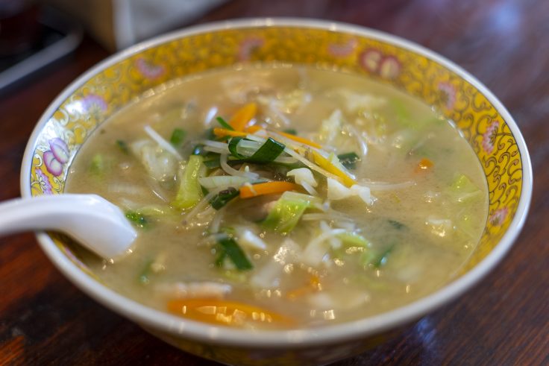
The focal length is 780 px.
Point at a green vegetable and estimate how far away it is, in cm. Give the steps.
Pixel: (288, 212)
Opposite edges: (265, 228), (309, 195)
Size in the image = √((309 - 265)² + (228 - 195)²) = 55 px
Physical size ≈ 2.4 cm
Distance from the camera = focal length · physical size / size in the image = 780 · 2.4 / 55 = 34.0 cm
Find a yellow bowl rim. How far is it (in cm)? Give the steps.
Pixel: (278, 335)
Opposite edges: (39, 234), (528, 208)
Size in the image = √((528 - 39)² + (234 - 208)²) = 490 px
Physical size ≈ 18.4 cm
Distance from the camera = focal length · physical size / size in the image = 780 · 18.4 / 490 = 29.3 cm
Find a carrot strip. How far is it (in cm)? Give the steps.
Pixel: (224, 311)
Opposite edges: (167, 305), (292, 320)
Size in the image = √((292 - 167)² + (320 - 305)²) = 126 px
Physical size ≈ 5.1 cm
Distance from the camera = focal length · physical size / size in the image = 780 · 5.1 / 126 = 31.6 cm
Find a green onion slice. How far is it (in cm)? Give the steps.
Pixel: (233, 254)
Opposite edges: (218, 240), (249, 269)
Size in the image = √((249 - 218)² + (269 - 240)²) = 42 px
Physical size ≈ 1.8 cm
Distance from the camera = focal length · physical size / size in the image = 780 · 1.8 / 42 = 33.4 cm
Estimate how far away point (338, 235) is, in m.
0.345
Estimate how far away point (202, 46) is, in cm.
46.4
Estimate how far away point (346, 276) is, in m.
0.334
